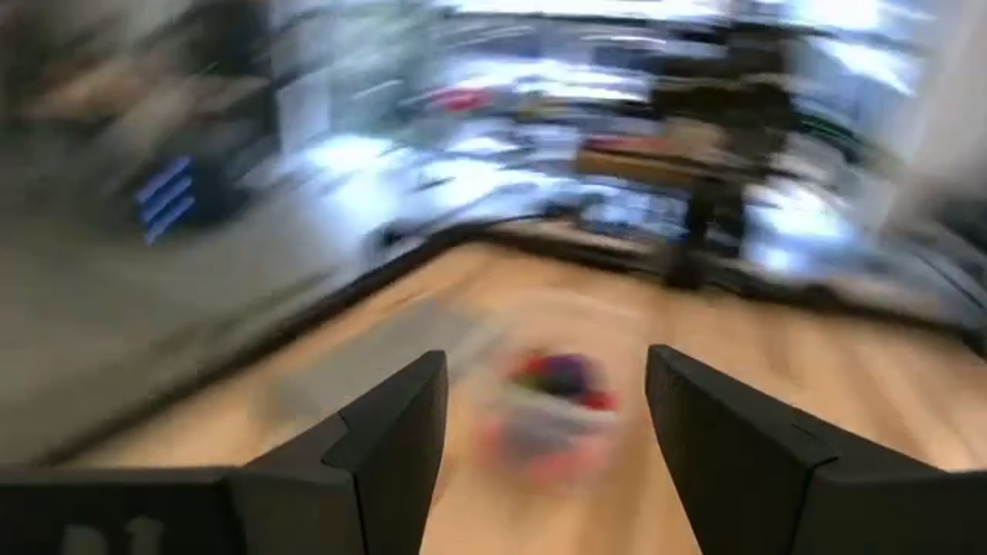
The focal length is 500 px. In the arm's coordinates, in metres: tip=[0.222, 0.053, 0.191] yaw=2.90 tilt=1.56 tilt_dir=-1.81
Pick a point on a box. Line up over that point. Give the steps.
Box: pixel (546, 415)
Spot straight below the gripper: below the picture
Error right in the picture ≈ 0.051 m
Error up in the picture ≈ 0.196 m
Picture right, in the arm's axes = (cos(yaw), sin(yaw)) = (cos(2.90), sin(2.90)) = (-0.971, 0.239)
Picture up, in the arm's axes = (-sin(yaw), cos(yaw)) = (-0.239, -0.971)
Move = error right * picture right + error up * picture up = 0.051 * (-0.971, 0.239) + 0.196 * (-0.239, -0.971) = (-0.096, -0.178) m
Goal = tip + move = (0.222, 0.053) + (-0.096, -0.178) = (0.126, -0.125) m
Distance to move = sqrt((-0.096)^2 + (-0.178)^2) = 0.202 m
Already lined up (within 0.02 m)? 0.202 >= 0.02, so no
